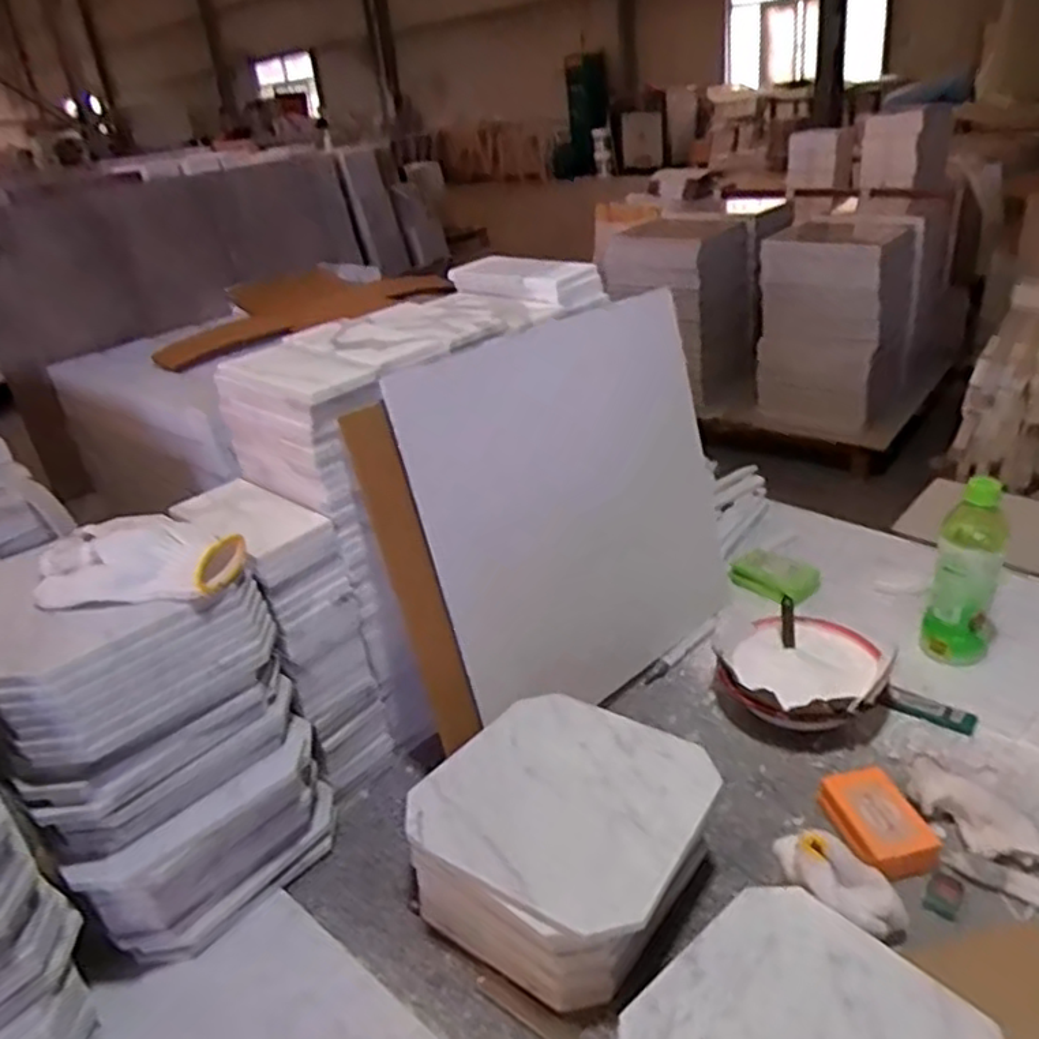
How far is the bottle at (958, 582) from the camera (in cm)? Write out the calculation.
Opposite edges: (983, 475), (949, 664)
Physical size ≈ 20.1 cm
Size in pixels = √((983 - 949)² + (664 - 475)²) = 192 px
Focal length ≈ 820 px
Distance from the camera = focal length · physical size / size in pixels = 820 · 20.1 / 192 = 85.8 cm
